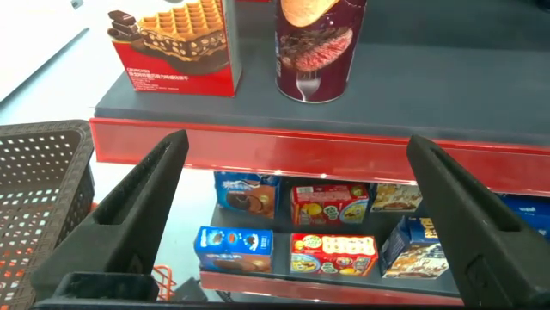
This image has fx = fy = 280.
Question: Distance of pixel [357, 226] from the lens? Round it.
Answer: 22in

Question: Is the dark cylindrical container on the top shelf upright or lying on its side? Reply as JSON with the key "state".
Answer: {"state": "upright"}

Question: what is distance of the red wafer box at [177, 43] to the camera
Round it.
Answer: 8in

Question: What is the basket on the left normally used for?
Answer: Holding or carrying items

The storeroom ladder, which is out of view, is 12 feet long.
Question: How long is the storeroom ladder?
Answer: 12 feet

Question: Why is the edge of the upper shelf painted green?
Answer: It's red, not green.

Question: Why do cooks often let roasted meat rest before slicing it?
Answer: Resting helps the meat hold on to its juices when it is cut.

Question: Taking pixel [115, 235] as the closer one, how much farther is the maroon can at [314, 47]? Round it.
Answer: 5in

